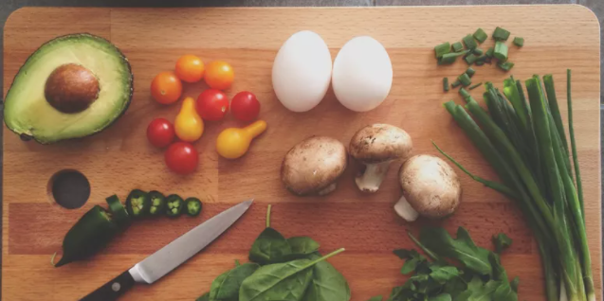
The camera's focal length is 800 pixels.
Q: distance from camera to the white egg seen at column 302, row 71? [centimeters] Number only.
A: 56.8
Q: Depth reading at the mushroom cap seen at column 313, row 165? [centimeters] Number only.
A: 57.3
Q: Taking depth into account, what's the distance between the sliced jalapeno pepper seen at column 87, row 236 and the avocado half seen at column 68, row 89? [centimeters] Number only.
A: 11.5
Q: In this photo, does the sliced jalapeno pepper seen at column 87, row 236 lie less than 50 centimeters from the point the shot was taken from? True or false?
A: false
Q: The avocado half seen at column 68, row 89 is how far from the camera? [centimeters] Number only.
A: 54.9
Q: Tell me the distance from the viewpoint to the spot at pixel column 568, row 237. [centimeters] Number only.
A: 58.4
Q: Let me know the depth of the spot at pixel column 319, row 25. [centimeters] Number only.
A: 60.8
Q: From this vantage point, how far off is the spot at pixel column 45, row 94? [centimeters] Number only.
A: 56.1
